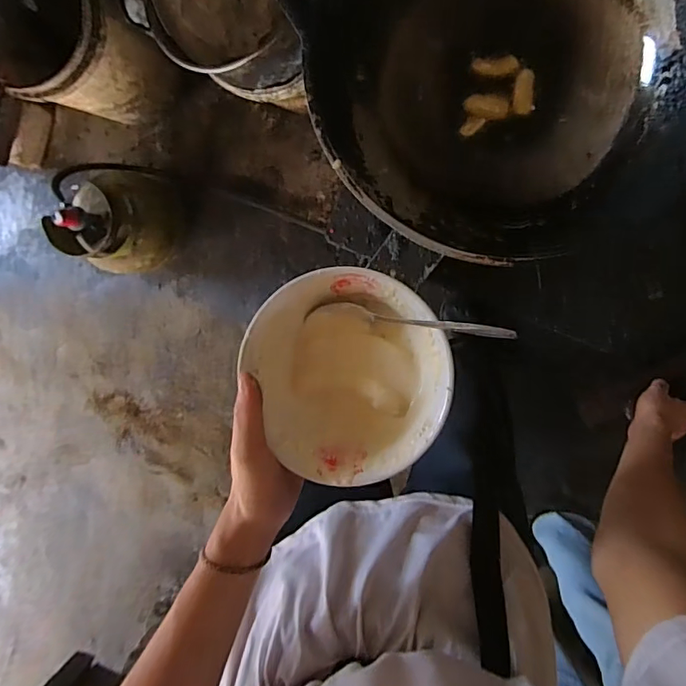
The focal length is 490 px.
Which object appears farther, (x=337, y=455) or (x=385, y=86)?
(x=385, y=86)

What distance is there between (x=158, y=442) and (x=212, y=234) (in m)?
0.71

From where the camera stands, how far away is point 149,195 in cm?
137.1

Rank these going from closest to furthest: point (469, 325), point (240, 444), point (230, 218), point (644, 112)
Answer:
1. point (469, 325)
2. point (240, 444)
3. point (644, 112)
4. point (230, 218)

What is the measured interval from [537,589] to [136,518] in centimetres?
164.8

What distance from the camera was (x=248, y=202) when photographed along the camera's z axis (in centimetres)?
145.0

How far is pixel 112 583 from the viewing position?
1.89 m

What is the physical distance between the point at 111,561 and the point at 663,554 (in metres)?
1.91

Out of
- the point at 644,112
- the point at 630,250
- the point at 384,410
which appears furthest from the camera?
the point at 630,250

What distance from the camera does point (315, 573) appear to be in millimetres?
506

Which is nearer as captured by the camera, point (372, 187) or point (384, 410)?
point (384, 410)

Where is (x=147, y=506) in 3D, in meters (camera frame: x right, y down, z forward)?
(-0.659, 0.543, 1.821)

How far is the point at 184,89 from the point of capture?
1429mm

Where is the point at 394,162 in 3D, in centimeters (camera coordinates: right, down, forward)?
(6.3, -22.0, 56.0)

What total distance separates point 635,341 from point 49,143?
5.865ft

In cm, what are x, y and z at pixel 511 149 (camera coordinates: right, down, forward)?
(21.8, -25.2, 58.3)

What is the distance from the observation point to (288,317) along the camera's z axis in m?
0.38

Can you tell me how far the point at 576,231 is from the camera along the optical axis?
50.7cm

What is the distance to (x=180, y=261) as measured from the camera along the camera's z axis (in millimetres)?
1541

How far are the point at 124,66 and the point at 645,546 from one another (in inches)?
56.69

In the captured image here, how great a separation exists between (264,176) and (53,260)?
78.1 centimetres

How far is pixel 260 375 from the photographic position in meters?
0.38
